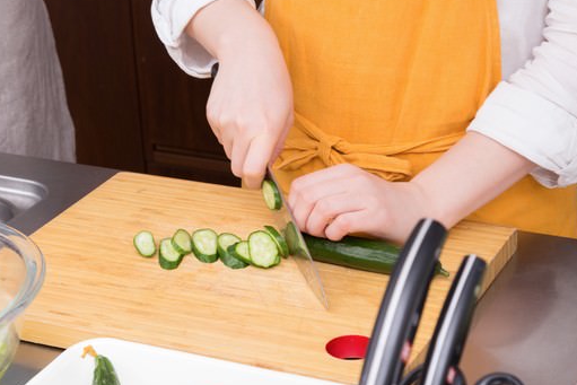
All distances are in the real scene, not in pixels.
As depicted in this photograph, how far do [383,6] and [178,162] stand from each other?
1.89m

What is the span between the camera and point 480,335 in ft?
3.82

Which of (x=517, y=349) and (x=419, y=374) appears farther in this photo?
(x=517, y=349)

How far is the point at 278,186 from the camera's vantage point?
4.40 ft

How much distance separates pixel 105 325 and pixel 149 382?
151 mm

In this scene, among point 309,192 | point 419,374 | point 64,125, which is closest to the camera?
point 419,374

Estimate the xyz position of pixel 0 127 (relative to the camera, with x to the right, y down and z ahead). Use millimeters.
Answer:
(-534, -122, 2007)

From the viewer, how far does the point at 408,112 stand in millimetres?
1474

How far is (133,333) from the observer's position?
1.17 meters

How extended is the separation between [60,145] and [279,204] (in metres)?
0.94

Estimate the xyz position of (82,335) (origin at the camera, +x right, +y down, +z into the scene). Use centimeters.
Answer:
(-22, 16, 117)

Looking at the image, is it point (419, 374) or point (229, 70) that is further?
point (229, 70)

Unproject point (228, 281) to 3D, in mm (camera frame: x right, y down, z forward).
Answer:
(-70, 105, 1283)

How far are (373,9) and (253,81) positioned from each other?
0.64ft

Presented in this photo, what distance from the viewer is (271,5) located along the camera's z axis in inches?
61.7

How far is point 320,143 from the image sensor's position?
1.52 meters

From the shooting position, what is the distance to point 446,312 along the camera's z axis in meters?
0.59

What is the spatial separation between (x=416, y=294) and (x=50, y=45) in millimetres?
1746

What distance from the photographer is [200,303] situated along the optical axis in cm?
123

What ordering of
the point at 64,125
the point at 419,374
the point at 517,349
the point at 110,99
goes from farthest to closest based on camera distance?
the point at 110,99 > the point at 64,125 > the point at 517,349 > the point at 419,374

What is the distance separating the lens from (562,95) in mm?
1333

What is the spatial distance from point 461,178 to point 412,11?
245mm

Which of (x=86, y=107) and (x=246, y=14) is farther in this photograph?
(x=86, y=107)
